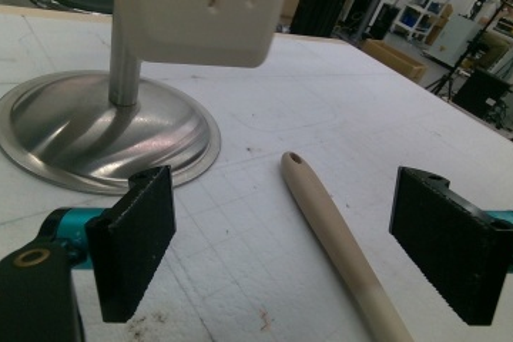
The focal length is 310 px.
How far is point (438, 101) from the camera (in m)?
0.610
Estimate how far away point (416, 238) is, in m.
0.092
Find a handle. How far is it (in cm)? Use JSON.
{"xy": [311, 195], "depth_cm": 21.6}
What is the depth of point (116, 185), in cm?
18.3
